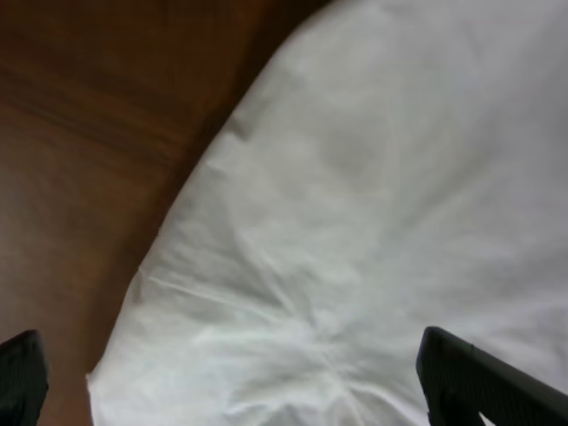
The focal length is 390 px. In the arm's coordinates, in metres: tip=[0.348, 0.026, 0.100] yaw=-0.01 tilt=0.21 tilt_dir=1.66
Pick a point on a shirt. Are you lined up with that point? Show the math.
Shirt: pixel (389, 213)
Where the gripper would land: (237, 227)
Offset right in the picture ≈ 0.078 m
Offset up in the picture ≈ 0.009 m
Picture right, in the arm's axes = (cos(yaw), sin(yaw)) = (cos(-0.01), sin(-0.01)) = (1.000, -0.010)
Picture up, in the arm's axes = (-sin(yaw), cos(yaw)) = (0.010, 1.000)
Move = offset right × picture right + offset up × picture up = 0.078 × (1.000, -0.010) + 0.009 × (0.010, 1.000) = (0.078, 0.008) m
Target = tip + move = (0.348, 0.026) + (0.078, 0.008) = (0.426, 0.034) m
Distance to move = √(0.078² + 0.008²) = 0.078 m
Lined up (within 0.02 m)? 0.078 ≥ 0.02, so no
